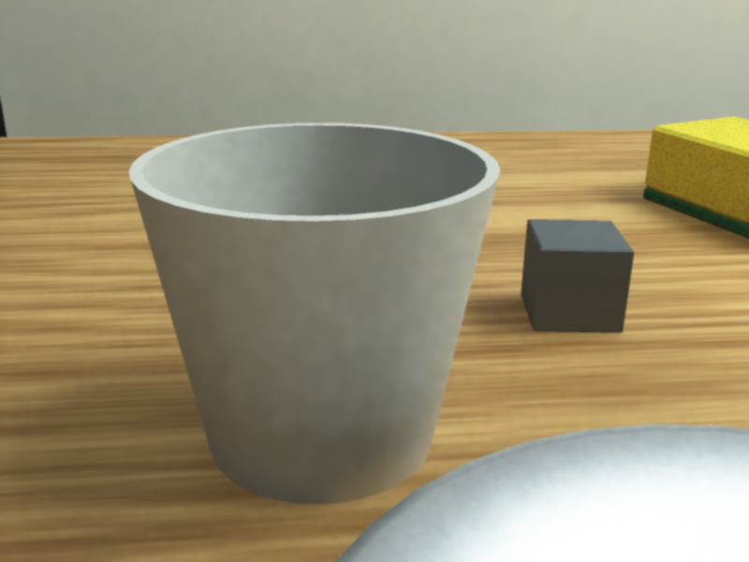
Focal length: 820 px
For the cube @ [576, 275] and the cup @ [316, 298], how much farther from the camera is the first?
1. 167 mm 2. 112 mm
Answer:
2. 112 mm
Camera distance of the spot at pixel [204, 191]?
1. 224 mm 2. 126 mm
Answer:
1. 224 mm
depth check: the spot at pixel [264, 461] vs the spot at pixel [584, 123], which is farther
1. the spot at pixel [584, 123] 2. the spot at pixel [264, 461]
Answer:
1. the spot at pixel [584, 123]
Estimate how far from the lens the spot at pixel [176, 177] is.
1. 213 mm 2. 106 mm 3. 428 mm
Answer:
1. 213 mm
